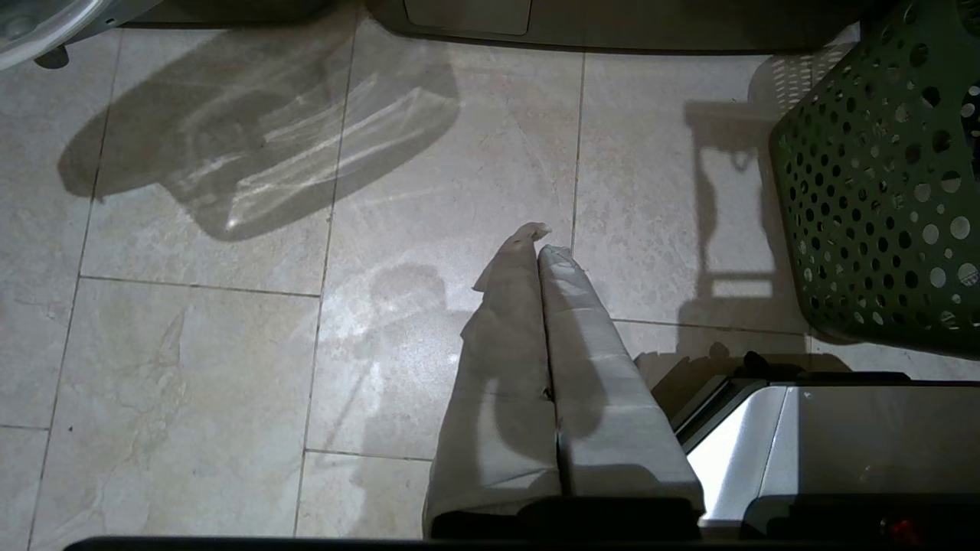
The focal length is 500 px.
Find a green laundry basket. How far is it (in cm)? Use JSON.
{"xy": [876, 140], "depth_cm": 49.4}
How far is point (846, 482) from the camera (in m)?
0.417
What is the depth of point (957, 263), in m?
0.418
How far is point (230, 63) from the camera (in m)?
0.712
